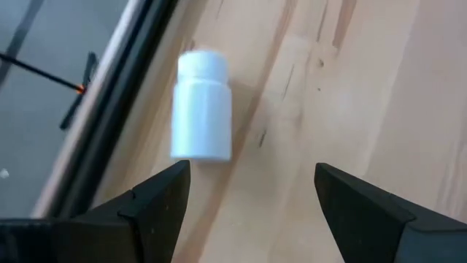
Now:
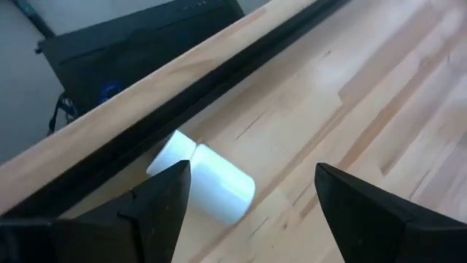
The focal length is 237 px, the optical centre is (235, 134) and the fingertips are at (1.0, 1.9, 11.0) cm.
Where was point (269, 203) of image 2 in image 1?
[288, 52]
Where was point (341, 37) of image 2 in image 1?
out of view
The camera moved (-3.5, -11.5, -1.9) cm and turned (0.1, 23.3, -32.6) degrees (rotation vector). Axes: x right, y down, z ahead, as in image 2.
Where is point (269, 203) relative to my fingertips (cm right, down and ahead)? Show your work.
Same point in image 1: (288, 52)
Lens distortion: small
Without the rotation = (288, 52) rotated by (-0.1, -23.3, 32.6) degrees = (230, 69)
Disparity in y = 69 - 203 = -134 px
Pixels from centre = 69 - 134 = -65 px
Depth = (focal length * move down - pixels from centre * move ahead) / disparity = (237 * (-11.5) - (-65) * (-1.9)) / (-134) = (-2725.5 - 123.5) / (-134) = -2849 / (-134) = 21.3 cm
Right of the camera = (x - centre x) * depth / focal length = (269 - 235) * 21.3 / 237 = 3.1 cm
Down from the camera = (y - centre y) * depth / focal length = (203 - 134) * 21.3 / 237 = 6.2 cm
From the fingertips = (right, down, depth) - fingertips = (3.1, 6.2, 21.3) - (1.0, 1.9, 11.0) = (2.1, 4.3, 10.3) cm
Between the fingers? no
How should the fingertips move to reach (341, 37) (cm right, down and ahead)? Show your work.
Same point in image 1: out of view, so can't triangulate
Estimated depth ≈ 25.7 cm
Right of the camera = (x - centre x) * depth / focal length = (341 - 235) * 25.7 / 237 = 11.5 cm
Down from the camera = (y - centre y) * depth / focal length = (37 - 134) * 25.7 / 237 = -10.5 cm
From the fingertips = (right, down, depth) - fingertips = (11.5, -10.5, 25.7) - (1.0, 1.9, 11.0) = (10.5, -12.4, 14.7) cm
Between the fingers? no
